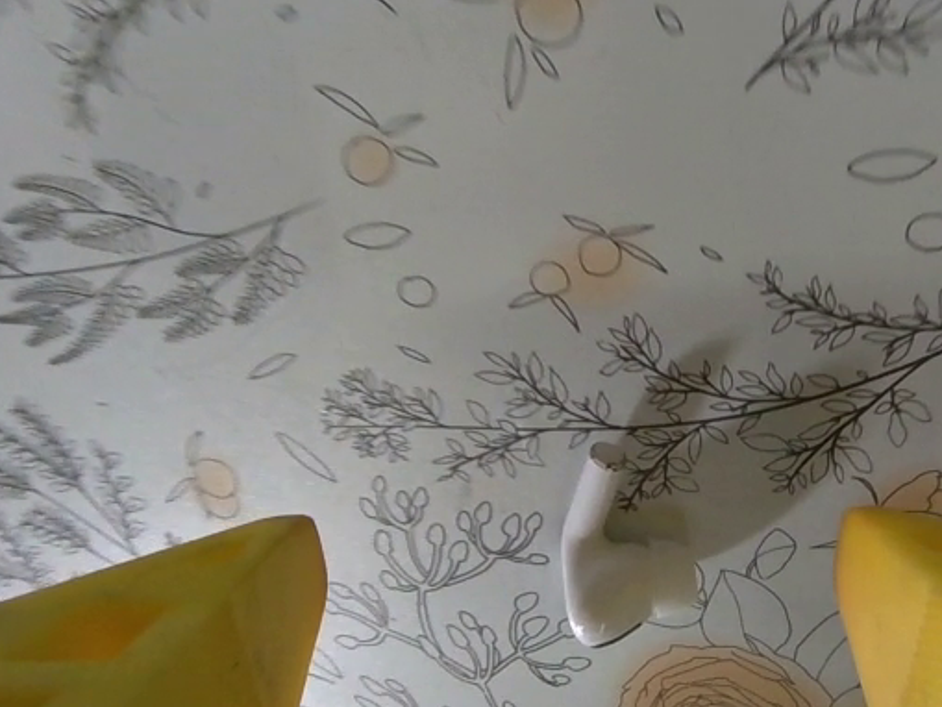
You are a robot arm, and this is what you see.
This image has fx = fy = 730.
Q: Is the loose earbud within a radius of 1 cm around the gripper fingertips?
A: No
